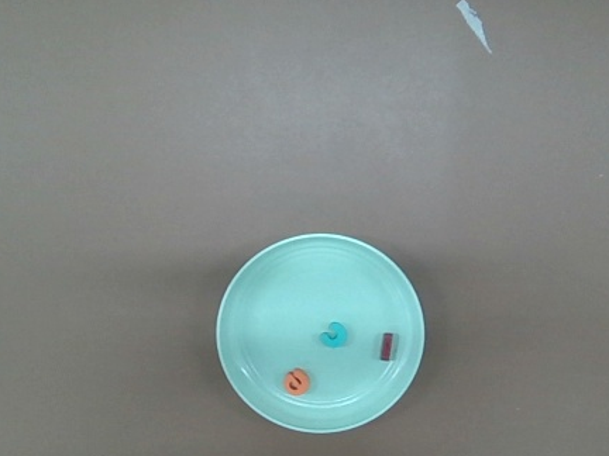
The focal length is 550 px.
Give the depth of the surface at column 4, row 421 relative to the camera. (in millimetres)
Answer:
559 mm
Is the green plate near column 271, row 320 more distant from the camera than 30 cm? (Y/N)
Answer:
Y
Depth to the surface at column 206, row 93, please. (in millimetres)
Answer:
522 mm
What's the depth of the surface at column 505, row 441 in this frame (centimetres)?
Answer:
54.4 cm
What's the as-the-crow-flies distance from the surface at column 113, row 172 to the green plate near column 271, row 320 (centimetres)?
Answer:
20.8 cm
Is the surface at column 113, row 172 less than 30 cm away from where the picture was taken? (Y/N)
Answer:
N
